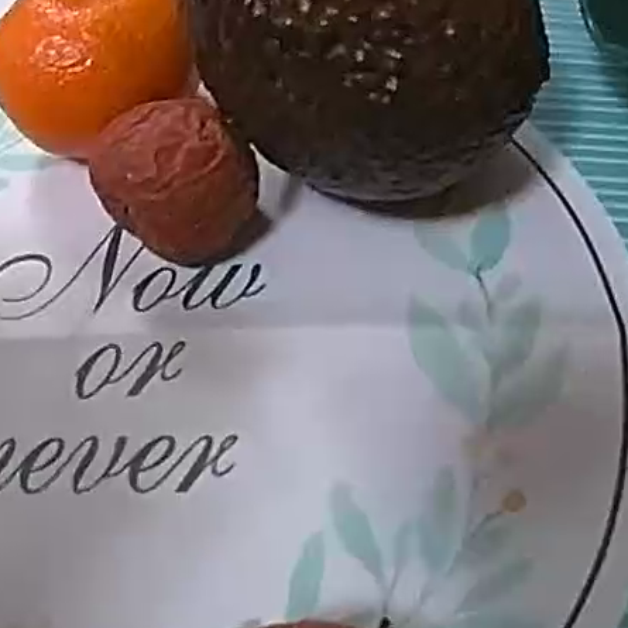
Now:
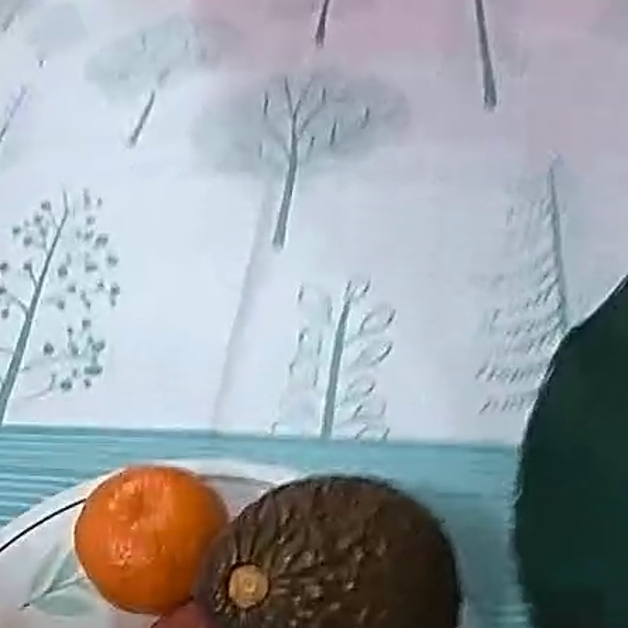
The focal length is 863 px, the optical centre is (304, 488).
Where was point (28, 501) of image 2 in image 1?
out of view
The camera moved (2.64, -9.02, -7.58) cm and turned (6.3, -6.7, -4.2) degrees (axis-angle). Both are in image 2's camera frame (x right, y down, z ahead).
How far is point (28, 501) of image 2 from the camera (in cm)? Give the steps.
Match in image 1: out of view, so can't triangulate
Depth by eye ≈ 28.8 cm
